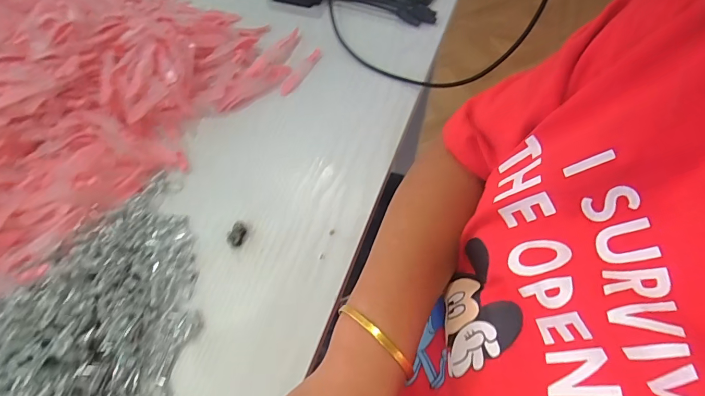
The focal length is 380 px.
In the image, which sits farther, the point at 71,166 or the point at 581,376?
the point at 71,166

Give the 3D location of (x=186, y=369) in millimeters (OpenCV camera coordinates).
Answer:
(-141, 146, 324)

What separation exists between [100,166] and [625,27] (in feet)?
1.514

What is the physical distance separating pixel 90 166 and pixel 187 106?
0.116 meters

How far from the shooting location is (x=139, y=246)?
14.32 inches

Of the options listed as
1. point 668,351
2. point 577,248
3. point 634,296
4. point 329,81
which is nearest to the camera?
point 668,351

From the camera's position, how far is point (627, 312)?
0.176m

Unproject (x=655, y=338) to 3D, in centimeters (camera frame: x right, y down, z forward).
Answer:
(12.9, 6.0, 16.3)

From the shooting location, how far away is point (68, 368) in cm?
29.4

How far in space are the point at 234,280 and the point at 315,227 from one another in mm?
91

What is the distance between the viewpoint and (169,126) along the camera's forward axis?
42.8 centimetres

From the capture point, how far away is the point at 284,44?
0.482 metres

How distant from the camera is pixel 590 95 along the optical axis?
22.0 centimetres

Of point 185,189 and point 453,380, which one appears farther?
point 185,189

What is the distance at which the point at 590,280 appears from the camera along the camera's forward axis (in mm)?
198

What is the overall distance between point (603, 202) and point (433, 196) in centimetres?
11.5

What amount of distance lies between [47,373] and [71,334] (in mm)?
29

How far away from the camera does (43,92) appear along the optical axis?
392mm

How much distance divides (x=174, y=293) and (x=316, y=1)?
41.7 cm

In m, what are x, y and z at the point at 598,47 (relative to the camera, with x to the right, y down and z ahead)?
(0.149, -0.091, 0.230)

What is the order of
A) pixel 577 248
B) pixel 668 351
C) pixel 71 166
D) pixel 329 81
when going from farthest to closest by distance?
1. pixel 329 81
2. pixel 71 166
3. pixel 577 248
4. pixel 668 351

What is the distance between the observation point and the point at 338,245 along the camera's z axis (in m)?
0.370

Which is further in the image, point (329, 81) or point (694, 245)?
point (329, 81)
